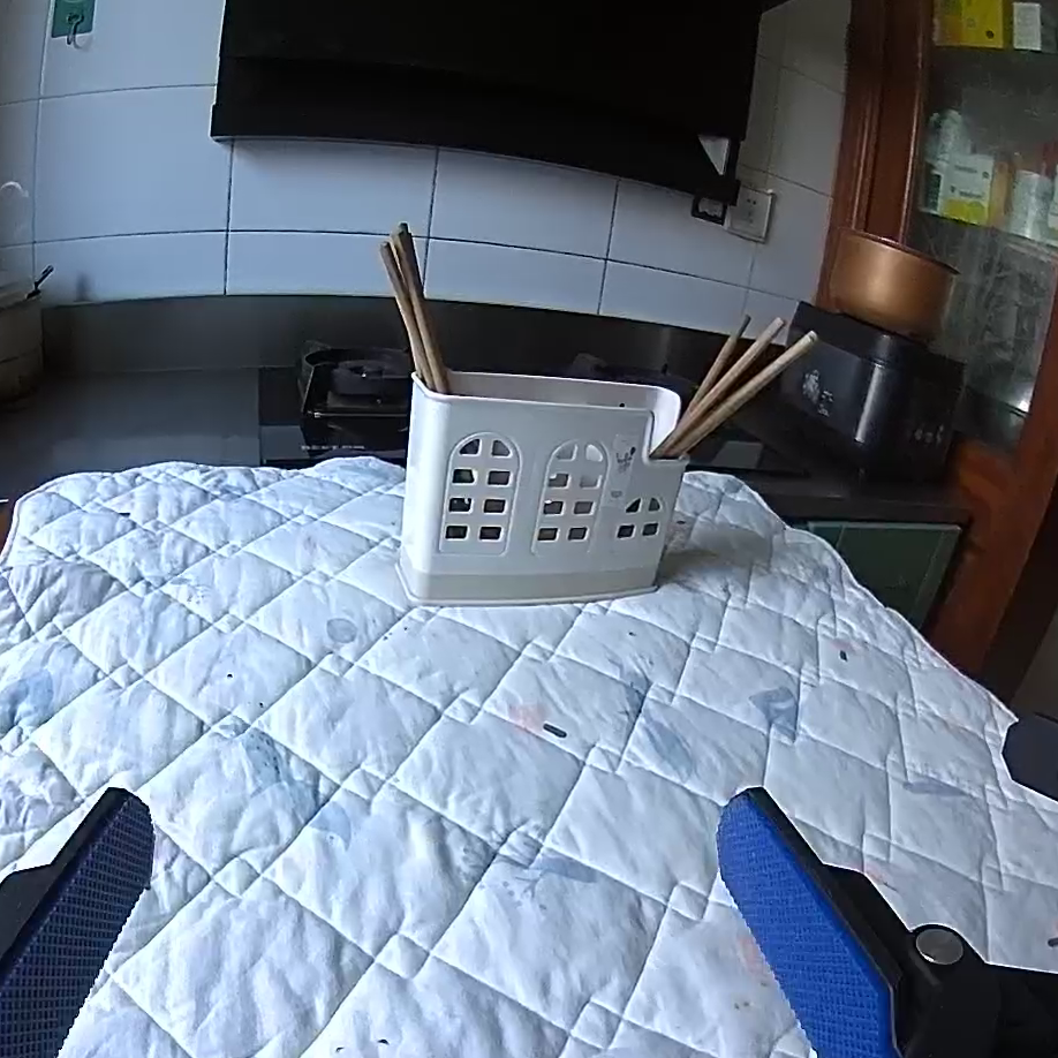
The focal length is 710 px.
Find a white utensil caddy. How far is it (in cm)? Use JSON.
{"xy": [538, 496], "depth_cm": 44.9}
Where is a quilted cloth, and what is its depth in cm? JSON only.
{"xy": [436, 1042], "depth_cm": 21.7}
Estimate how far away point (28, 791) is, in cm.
29.4
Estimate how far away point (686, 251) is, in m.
1.18
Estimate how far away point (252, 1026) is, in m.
0.22
